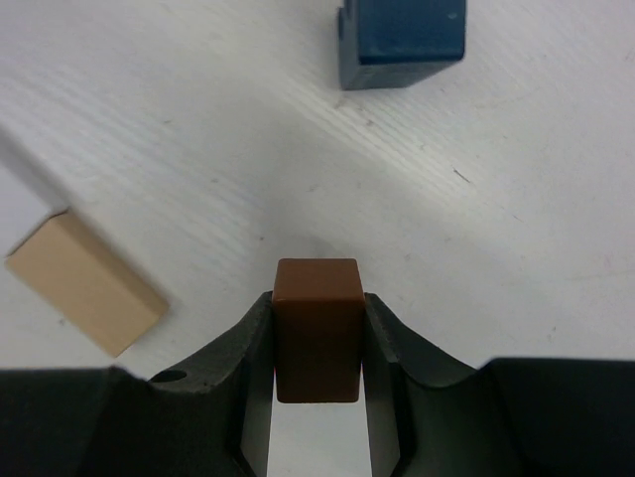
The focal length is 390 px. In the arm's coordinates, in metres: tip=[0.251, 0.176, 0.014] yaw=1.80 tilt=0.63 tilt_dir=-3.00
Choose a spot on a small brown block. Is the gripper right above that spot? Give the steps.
Small brown block: pixel (317, 298)
Going straight down, the gripper lands at: (321, 291)
Offset right in the image ≈ -0.002 m
Offset up in the image ≈ 0.008 m
Image right, in the arm's axes = (cos(yaw), sin(yaw)) = (cos(1.80), sin(1.80)) = (-0.227, 0.974)
Image up, in the arm's axes = (-sin(yaw), cos(yaw)) = (-0.974, -0.227)
Move = offset right × image right + offset up × image up = -0.002 × (-0.227, 0.974) + 0.008 × (-0.974, -0.227) = (-0.007, -0.004) m
New position = tip + move = (0.251, 0.176) + (-0.007, -0.004) = (0.244, 0.172) m
Length of the move = √((-0.007)² + (-0.004)²) = 0.008 m
Lined up (within 0.02 m)? 0.008 < 0.02, so yes
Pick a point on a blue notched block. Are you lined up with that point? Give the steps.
Blue notched block: pixel (402, 35)
Going straight down, the gripper lands at: (321, 291)
Offset right in the image ≈ 0.020 m
Offset up in the image ≈ 0.083 m
Image right, in the arm's axes = (cos(yaw), sin(yaw)) = (cos(1.80), sin(1.80)) = (-0.227, 0.974)
Image up, in the arm's axes = (-sin(yaw), cos(yaw)) = (-0.974, -0.227)
Move = offset right × image right + offset up × image up = 0.020 × (-0.227, 0.974) + 0.083 × (-0.974, -0.227) = (-0.085, 0.001) m
New position = tip + move = (0.251, 0.176) + (-0.085, 0.001) = (0.166, 0.177) m
Length of the move = √((-0.085)² + 0.001²) = 0.085 m
Lined up (within 0.02 m)? 0.085 ≥ 0.02, so no
